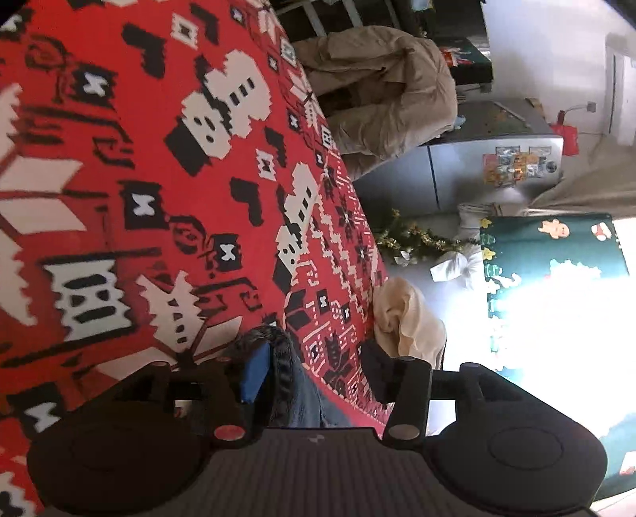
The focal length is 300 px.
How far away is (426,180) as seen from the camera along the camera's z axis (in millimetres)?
1541

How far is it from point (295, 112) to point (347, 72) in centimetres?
75.8

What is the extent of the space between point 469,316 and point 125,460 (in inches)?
60.07

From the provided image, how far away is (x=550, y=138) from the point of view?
1072 mm

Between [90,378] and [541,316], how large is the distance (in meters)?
1.468

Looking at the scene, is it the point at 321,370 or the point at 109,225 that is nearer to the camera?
the point at 109,225

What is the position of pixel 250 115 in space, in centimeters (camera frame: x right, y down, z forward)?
(-5.4, -12.9, 20.7)

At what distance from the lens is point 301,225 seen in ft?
0.925

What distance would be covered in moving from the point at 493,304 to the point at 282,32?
1319 mm

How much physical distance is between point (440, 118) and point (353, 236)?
0.687 meters

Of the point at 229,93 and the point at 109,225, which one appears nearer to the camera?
the point at 109,225

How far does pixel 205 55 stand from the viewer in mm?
154

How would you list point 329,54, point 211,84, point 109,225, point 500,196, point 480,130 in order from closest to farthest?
point 109,225, point 211,84, point 329,54, point 480,130, point 500,196

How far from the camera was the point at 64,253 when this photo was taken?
0.277 ft

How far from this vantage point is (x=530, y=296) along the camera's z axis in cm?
111.8

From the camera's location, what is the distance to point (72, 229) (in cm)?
8.8

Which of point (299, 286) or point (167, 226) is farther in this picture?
point (299, 286)

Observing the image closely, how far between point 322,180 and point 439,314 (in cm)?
127.8

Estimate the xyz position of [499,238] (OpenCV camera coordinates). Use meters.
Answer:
(0.932, -0.202, 1.308)

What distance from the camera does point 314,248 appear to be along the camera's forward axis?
30.8 cm

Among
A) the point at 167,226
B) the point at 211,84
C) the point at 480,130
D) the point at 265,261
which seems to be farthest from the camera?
the point at 480,130

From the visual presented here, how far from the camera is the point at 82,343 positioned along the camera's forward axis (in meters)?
0.089

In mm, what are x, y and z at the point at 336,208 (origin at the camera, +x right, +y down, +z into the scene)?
(24, -90, 378)
